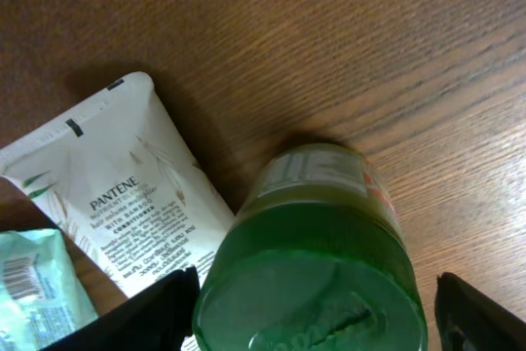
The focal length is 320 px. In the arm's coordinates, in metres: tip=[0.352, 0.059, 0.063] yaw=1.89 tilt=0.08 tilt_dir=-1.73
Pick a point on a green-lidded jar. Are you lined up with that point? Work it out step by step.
Green-lidded jar: pixel (308, 289)
Spot straight below the gripper: (308, 290)
Offset right in the picture ~ 0.002 m
Offset up in the picture ~ 0.012 m
Picture right, in the arm's axes = (cos(yaw), sin(yaw)) = (cos(1.89), sin(1.89)) = (-0.314, 0.949)
Picture up, in the arm's axes = (-sin(yaw), cos(yaw)) = (-0.949, -0.314)
Move = offset right * picture right + offset up * picture up = 0.002 * (-0.314, 0.949) + 0.012 * (-0.949, -0.314) = (-0.012, -0.002) m
Goal = tip + move = (0.352, 0.059) + (-0.012, -0.002) = (0.340, 0.057) m
Distance to move = sqrt((-0.012)**2 + (-0.002)**2) = 0.012 m
Lined up (within 0.02 m)? 0.012 < 0.02, so yes
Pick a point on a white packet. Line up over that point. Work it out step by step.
White packet: pixel (104, 170)
Spot straight below the gripper: (308, 290)
Offset right in the picture ~ -0.092 m
Offset up in the picture ~ 0.018 m
Picture right, in the arm's axes = (cos(yaw), sin(yaw)) = (cos(1.89), sin(1.89)) = (-0.314, 0.949)
Picture up, in the arm's axes = (-sin(yaw), cos(yaw)) = (-0.949, -0.314)
Move = offset right * picture right + offset up * picture up = -0.092 * (-0.314, 0.949) + 0.018 * (-0.949, -0.314) = (0.012, -0.093) m
Goal = tip + move = (0.352, 0.059) + (0.012, -0.093) = (0.364, -0.034) m
Distance to move = sqrt(0.012**2 + (-0.093)**2) = 0.094 m
Lined up to begin with (within 0.02 m)? 0.094 >= 0.02, so no
